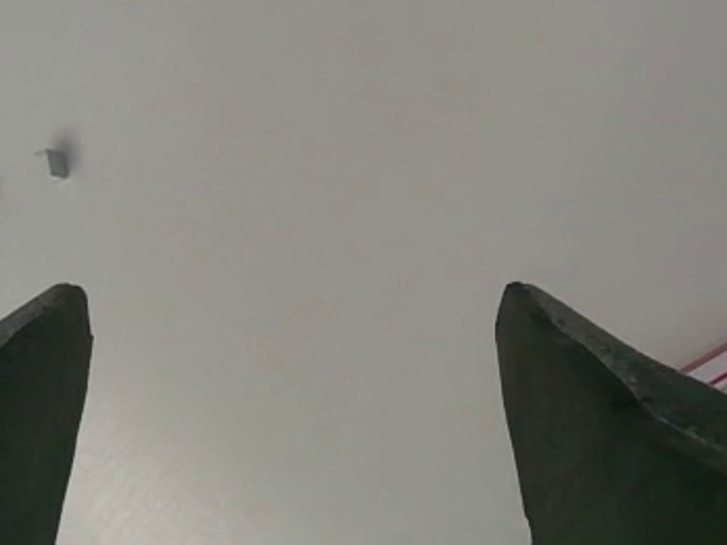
Please report the distance between the lens and point (588, 466).
Answer:
10.9 cm
How far does point (450, 449) lie from the point of view of this shot?
Answer:
35.1 cm
the depth at point (700, 111)?
Answer:
33.3 cm
Based on this photo, what's the distance between point (588, 466) and point (226, 387)?
Answer:
27.8 cm
What's the depth of point (84, 470) in this frame?
Answer:
38.8 cm
